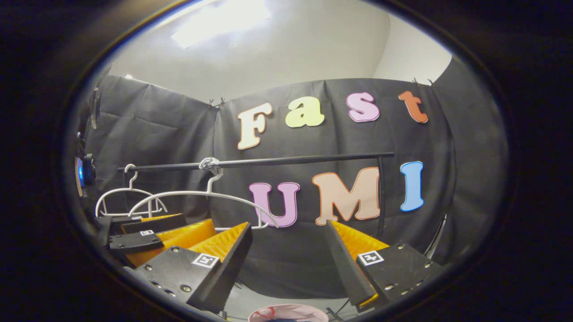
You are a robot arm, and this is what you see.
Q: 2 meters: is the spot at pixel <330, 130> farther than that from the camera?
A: no
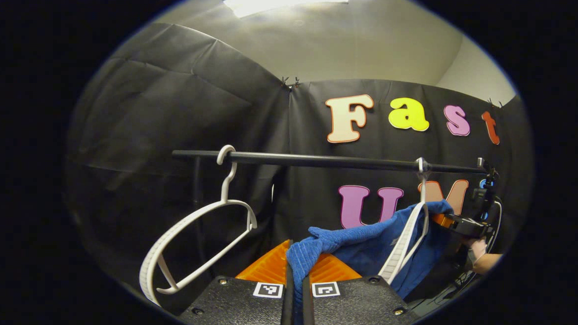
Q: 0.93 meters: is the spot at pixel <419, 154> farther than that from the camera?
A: no
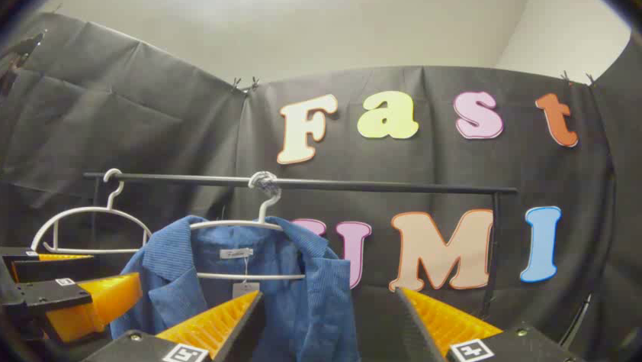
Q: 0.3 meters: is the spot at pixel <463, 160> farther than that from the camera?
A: yes
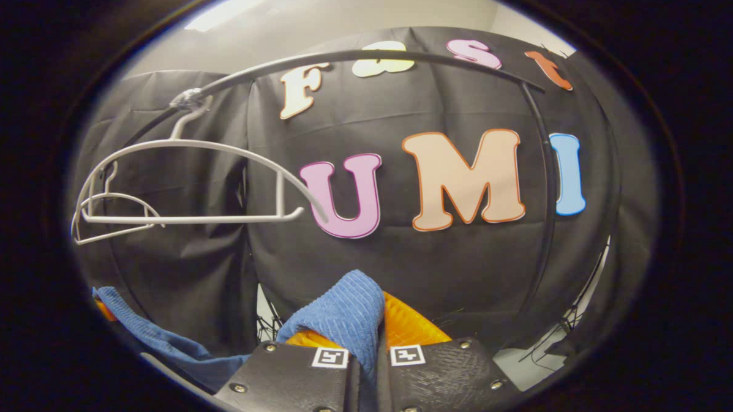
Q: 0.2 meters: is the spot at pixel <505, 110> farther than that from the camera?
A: yes
